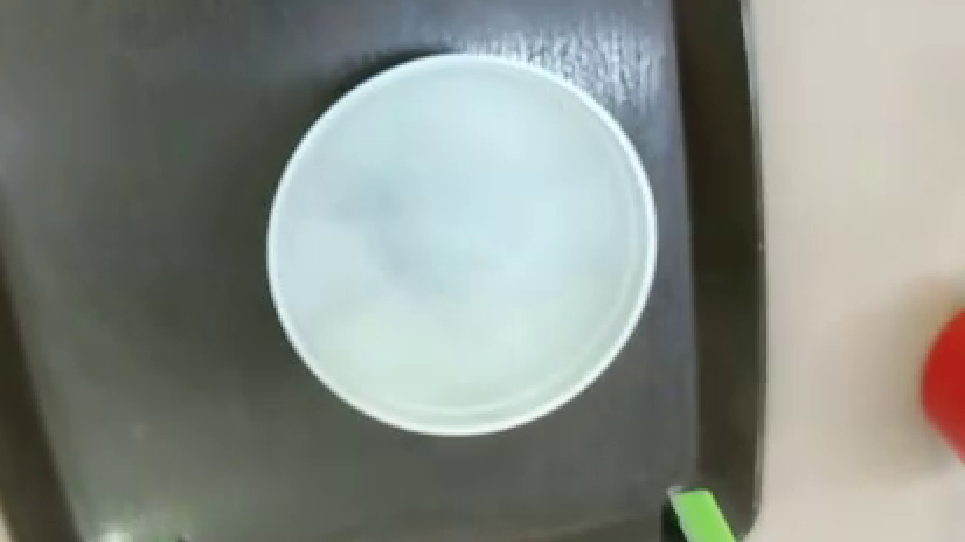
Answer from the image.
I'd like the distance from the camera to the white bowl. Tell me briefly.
10.7 inches or so.
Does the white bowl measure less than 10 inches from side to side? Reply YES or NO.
YES
